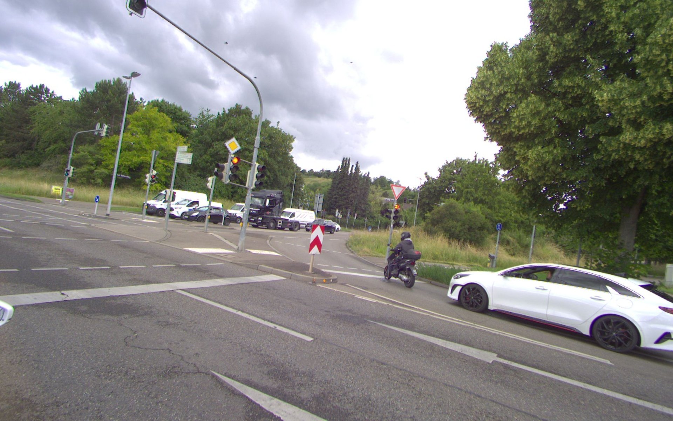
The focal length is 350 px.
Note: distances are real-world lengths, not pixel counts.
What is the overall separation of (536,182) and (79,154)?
5038 centimetres

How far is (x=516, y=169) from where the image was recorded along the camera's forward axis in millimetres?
12593

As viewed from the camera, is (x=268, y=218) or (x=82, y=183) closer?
(x=268, y=218)

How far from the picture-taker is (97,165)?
4583 cm

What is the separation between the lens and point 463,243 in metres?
26.3

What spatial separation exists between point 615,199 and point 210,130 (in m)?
56.6

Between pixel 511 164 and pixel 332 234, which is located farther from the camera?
pixel 332 234

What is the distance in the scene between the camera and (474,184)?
34.8 meters

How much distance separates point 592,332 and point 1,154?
73056 mm

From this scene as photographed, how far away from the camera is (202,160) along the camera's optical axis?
181 ft

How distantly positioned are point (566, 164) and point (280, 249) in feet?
36.9

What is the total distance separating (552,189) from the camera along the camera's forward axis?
36.6 ft

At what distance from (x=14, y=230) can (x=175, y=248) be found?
4332mm

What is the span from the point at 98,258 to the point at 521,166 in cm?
1235

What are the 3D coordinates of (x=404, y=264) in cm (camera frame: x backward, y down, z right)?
(-1071, 133, 206)

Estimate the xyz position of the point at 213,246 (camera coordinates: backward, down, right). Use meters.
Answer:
(-12.79, 0.95, -4.60)

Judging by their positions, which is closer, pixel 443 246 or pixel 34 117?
pixel 443 246

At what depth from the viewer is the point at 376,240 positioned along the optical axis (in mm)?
25266

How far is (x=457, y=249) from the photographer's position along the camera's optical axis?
23670mm

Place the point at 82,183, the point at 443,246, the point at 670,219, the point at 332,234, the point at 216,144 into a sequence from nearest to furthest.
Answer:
the point at 670,219 < the point at 443,246 < the point at 332,234 < the point at 82,183 < the point at 216,144

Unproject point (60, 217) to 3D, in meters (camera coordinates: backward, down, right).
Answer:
(-16.59, -0.12, -13.32)

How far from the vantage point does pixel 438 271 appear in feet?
43.3

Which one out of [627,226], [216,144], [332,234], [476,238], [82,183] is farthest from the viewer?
[216,144]
